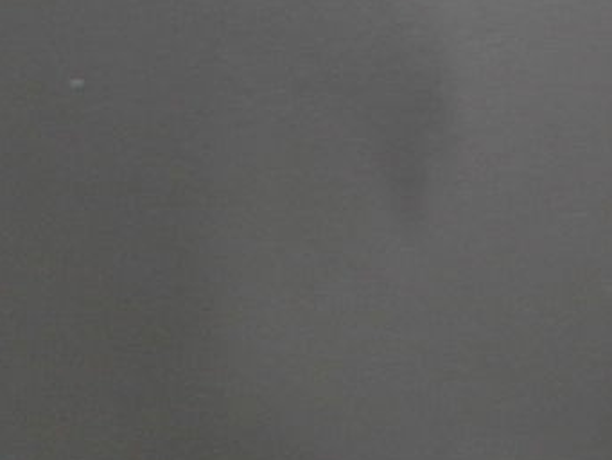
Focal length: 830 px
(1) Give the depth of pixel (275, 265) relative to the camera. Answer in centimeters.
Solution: The depth is 29.1 centimeters.
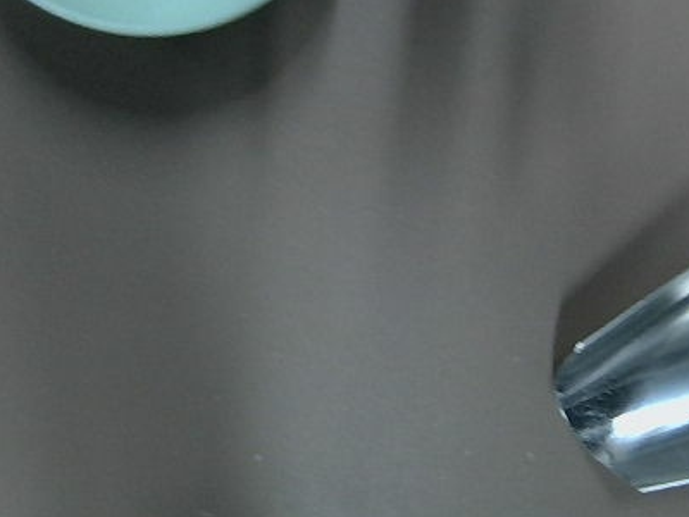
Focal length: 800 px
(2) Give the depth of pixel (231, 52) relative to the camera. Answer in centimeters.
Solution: The depth is 31.2 centimeters.
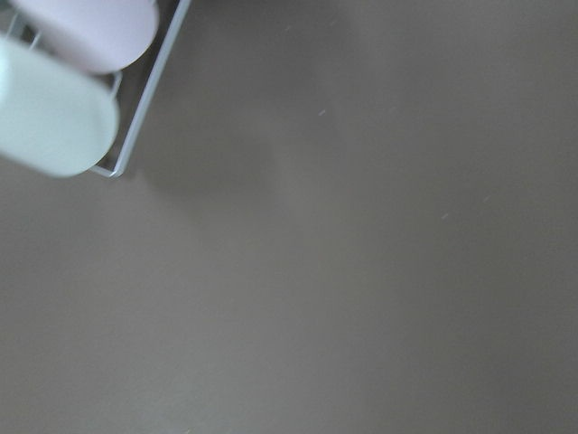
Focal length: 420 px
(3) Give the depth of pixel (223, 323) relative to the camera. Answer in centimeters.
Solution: The depth is 38.3 centimeters.
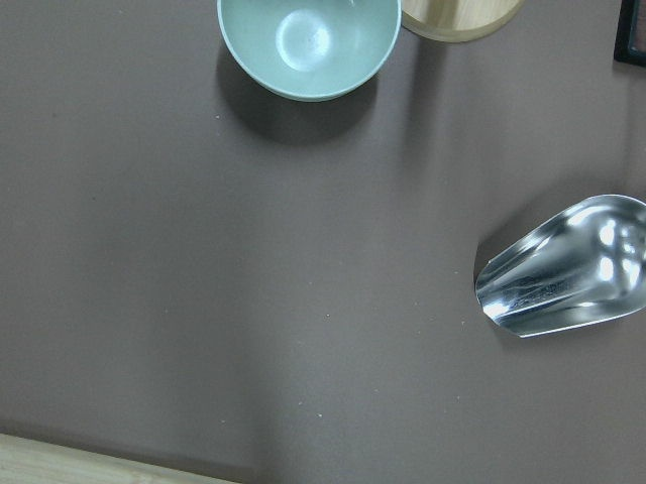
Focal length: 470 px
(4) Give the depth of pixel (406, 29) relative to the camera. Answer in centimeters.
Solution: The depth is 40.2 centimeters.
